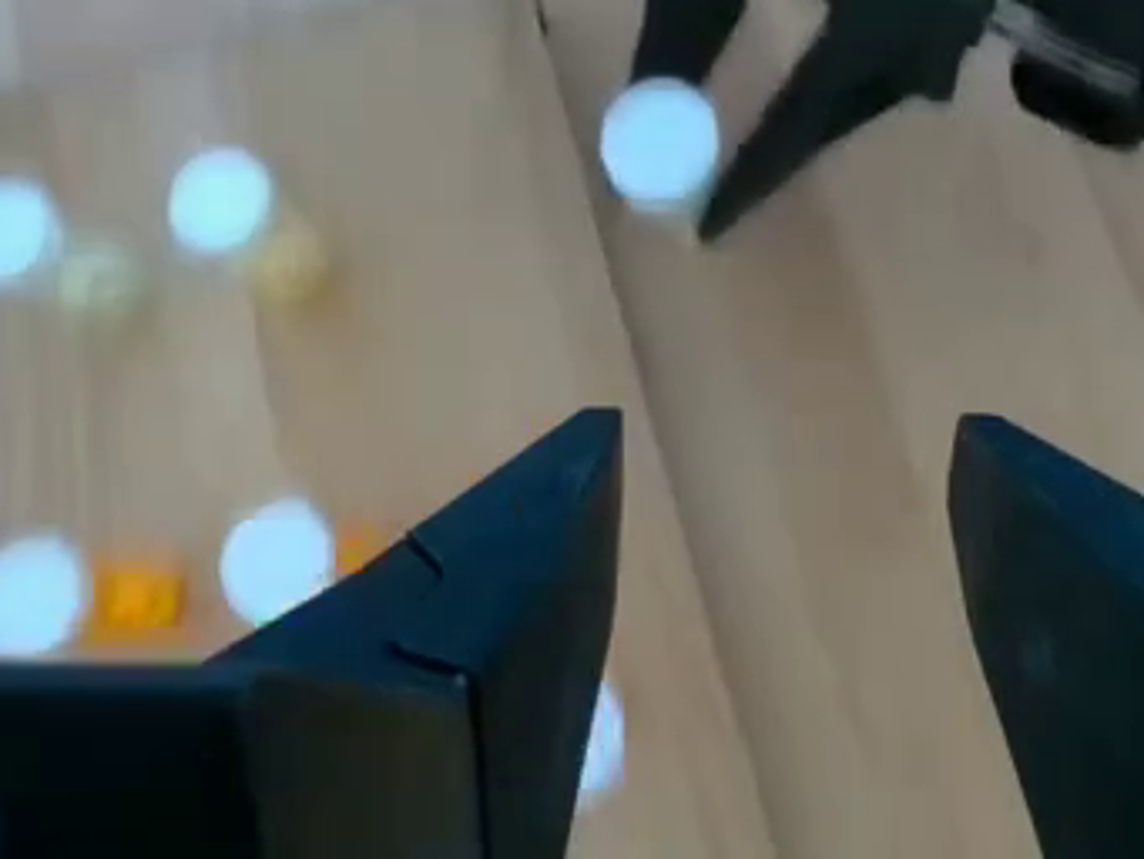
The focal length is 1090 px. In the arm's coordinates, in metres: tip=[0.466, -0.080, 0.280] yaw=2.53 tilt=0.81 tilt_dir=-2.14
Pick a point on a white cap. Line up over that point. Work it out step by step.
White cap: pixel (659, 125)
Where the gripper would land: (771, 704)
Gap right in the picture ≈ -0.022 m
Gap up in the picture ≈ 0.107 m
Picture right, in the arm's axes = (cos(yaw), sin(yaw)) = (cos(2.53), sin(2.53)) = (-0.819, 0.574)
Picture up, in the arm's axes = (-sin(yaw), cos(yaw)) = (-0.574, -0.819)
Move = gap right * picture right + gap up * picture up = -0.022 * (-0.819, 0.574) + 0.107 * (-0.574, -0.819) = (-0.043, -0.100) m
Goal = tip + move = (0.466, -0.080) + (-0.043, -0.100) = (0.423, -0.180) m
Distance to move = sqrt((-0.043)^2 + (-0.100)^2) = 0.109 m
Lined up already (within 0.02 m)? 0.109 >= 0.02, so no
